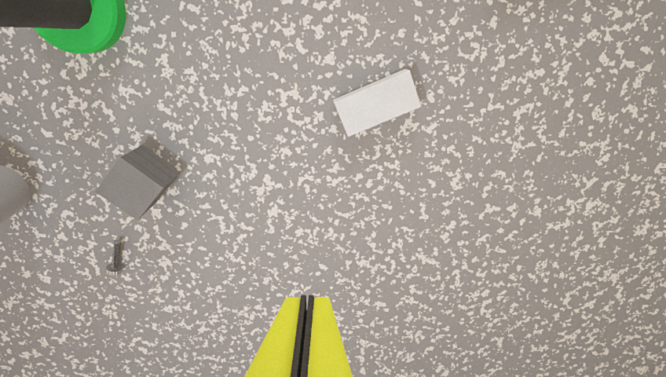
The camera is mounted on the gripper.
Q1. From the camera's point of view, which is nearer: the cube seen at <137, 181> or the bolt seen at <115, 264>? Answer in a sentence.
A1. The cube sits closer.

Q2. From the camera's point of view, which is nearer: the surface at <559, 23> or the surface at <186, 216>? Answer in a sentence.
A2. The surface at <559, 23> sits closer.

Q3. From the camera's point of view, which is nearer: the surface at <378, 201> or the block seen at <378, 102>? Answer in a sentence.
A3. The block seen at <378, 102> sits closer.

Q4. Please tell me the depth of the surface at <123, 67> as seen from the camera. Tell me briefly.
A4. 39.3 cm from the camera.

Q5. Which is at a greater distance from the camera, the surface at <577, 285> or the surface at <425, 156>? Answer in a sentence.
A5. The surface at <577, 285> is the more distant one.

Q6. how far away is the surface at <338, 177> from the camera in this shot
Tell me briefly.
A6. Approximately 44.5 cm.

Q7. For the log: distance between the bolt seen at <115, 264> and the surface at <425, 156>? Tell me briefly.
A7. About 40.5 cm.

